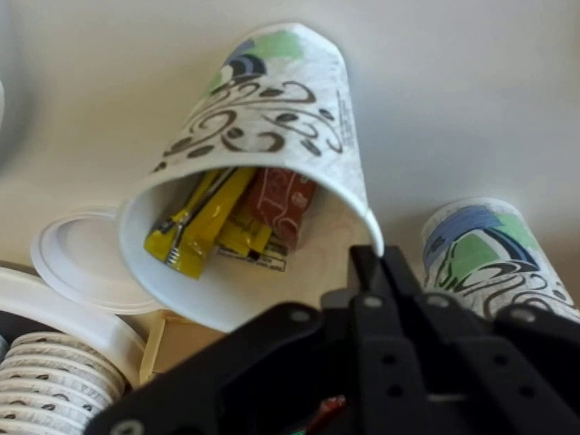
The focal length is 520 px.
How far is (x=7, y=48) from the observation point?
9.62 inches

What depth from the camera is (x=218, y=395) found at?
9.4 centimetres

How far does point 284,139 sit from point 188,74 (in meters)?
0.120

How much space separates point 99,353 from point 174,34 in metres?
0.236

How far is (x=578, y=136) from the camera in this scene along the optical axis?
259 millimetres

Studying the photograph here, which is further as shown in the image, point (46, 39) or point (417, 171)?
point (417, 171)

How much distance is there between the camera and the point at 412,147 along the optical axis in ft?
0.881

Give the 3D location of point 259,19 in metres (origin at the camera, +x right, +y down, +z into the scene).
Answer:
(-0.013, -0.087, 0.228)

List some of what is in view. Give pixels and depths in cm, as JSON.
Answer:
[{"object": "paper cup", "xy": [266, 123], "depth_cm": 15.4}]

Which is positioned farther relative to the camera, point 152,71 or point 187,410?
point 152,71

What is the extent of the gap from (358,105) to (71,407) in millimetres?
263

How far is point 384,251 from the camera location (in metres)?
0.163

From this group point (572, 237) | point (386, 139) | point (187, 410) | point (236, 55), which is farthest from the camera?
point (572, 237)

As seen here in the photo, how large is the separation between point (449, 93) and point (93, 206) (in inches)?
8.30

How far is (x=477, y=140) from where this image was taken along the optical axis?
26.4 centimetres

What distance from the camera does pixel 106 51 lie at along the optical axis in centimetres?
24.2

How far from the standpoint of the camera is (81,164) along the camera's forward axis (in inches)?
11.43

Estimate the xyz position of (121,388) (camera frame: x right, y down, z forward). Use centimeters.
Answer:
(-12.4, 12.5, 37.4)
